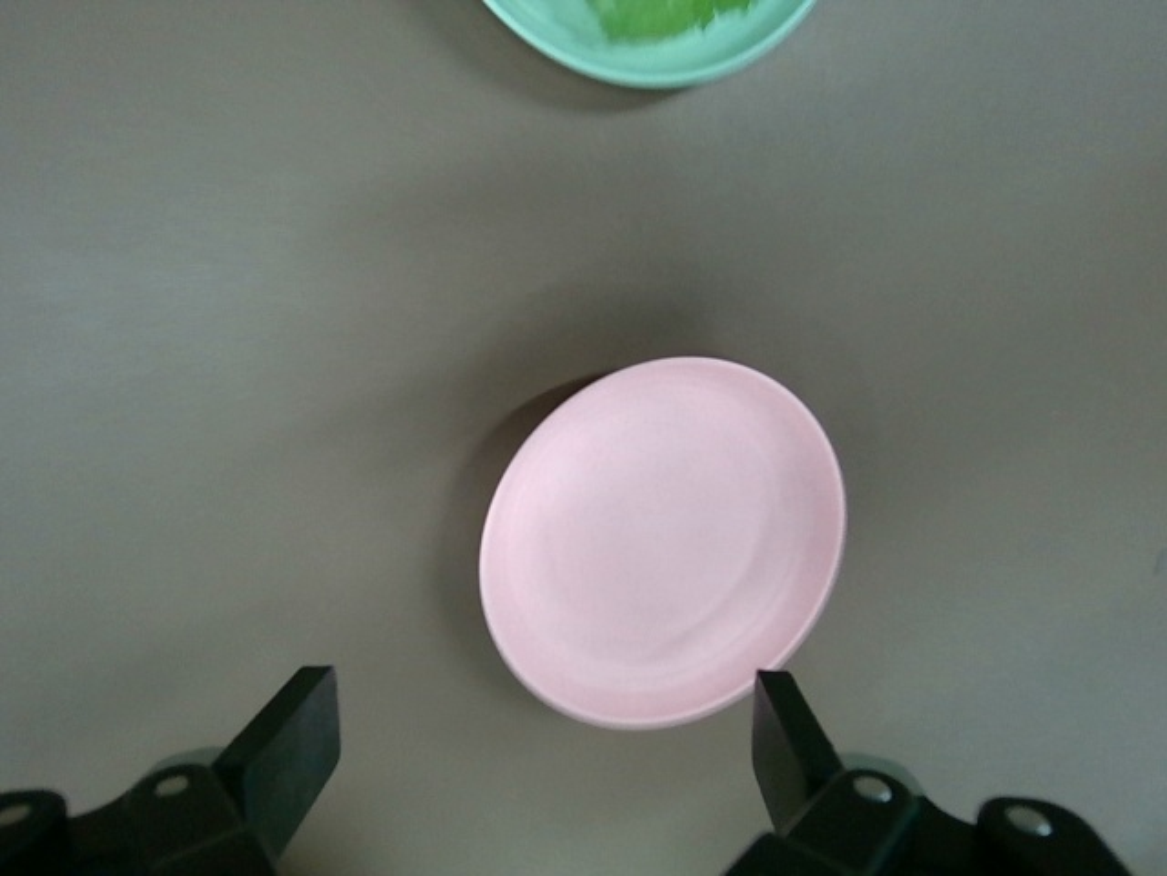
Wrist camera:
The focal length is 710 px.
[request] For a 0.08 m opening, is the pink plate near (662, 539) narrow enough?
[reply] Nope.
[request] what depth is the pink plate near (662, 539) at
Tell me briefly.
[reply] The camera sees the pink plate near (662, 539) at a depth of 389 mm.
